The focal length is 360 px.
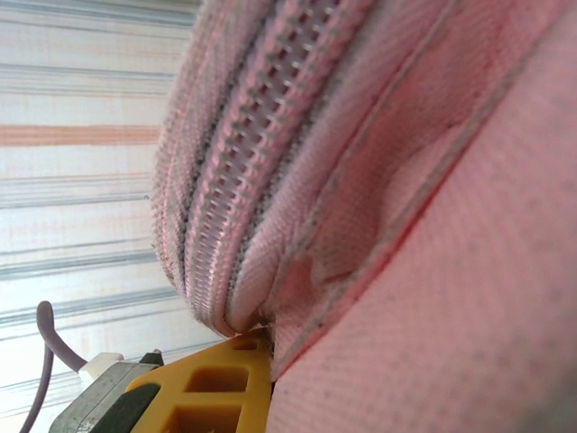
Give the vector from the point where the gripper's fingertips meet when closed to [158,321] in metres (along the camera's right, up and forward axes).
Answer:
(-0.235, -0.162, 0.553)

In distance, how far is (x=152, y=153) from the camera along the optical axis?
2.160ft

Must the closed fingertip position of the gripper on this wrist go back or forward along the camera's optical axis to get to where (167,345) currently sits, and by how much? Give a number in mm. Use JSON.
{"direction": "forward", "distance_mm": 555}

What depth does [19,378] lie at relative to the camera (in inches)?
22.33

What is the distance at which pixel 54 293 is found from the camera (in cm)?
59.1

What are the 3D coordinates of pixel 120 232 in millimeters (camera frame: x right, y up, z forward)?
(-297, -32, 633)

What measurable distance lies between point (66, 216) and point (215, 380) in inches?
25.31

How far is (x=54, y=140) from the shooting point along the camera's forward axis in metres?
0.600

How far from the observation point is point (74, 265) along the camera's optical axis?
60.4 cm

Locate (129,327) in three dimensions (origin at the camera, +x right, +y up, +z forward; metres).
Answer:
(-0.280, -0.202, 0.629)

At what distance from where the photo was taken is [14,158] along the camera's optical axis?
0.577 metres

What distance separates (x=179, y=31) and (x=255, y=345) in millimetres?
736

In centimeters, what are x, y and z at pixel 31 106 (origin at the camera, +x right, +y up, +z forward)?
(-42.6, 17.9, 58.7)

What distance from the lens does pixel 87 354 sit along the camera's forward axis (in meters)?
0.604

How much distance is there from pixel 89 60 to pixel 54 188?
232mm

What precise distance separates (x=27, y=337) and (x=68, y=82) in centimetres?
43.3

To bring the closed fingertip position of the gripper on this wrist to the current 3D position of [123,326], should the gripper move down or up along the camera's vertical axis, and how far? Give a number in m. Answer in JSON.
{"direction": "down", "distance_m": 0.164}

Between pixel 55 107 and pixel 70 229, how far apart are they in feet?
0.687

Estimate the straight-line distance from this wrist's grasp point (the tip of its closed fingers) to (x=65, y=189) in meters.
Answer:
0.640

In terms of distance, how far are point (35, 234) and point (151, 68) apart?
1.168 feet

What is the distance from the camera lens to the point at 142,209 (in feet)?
2.128

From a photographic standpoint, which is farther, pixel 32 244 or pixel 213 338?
pixel 213 338

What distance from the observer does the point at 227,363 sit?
0.234 ft
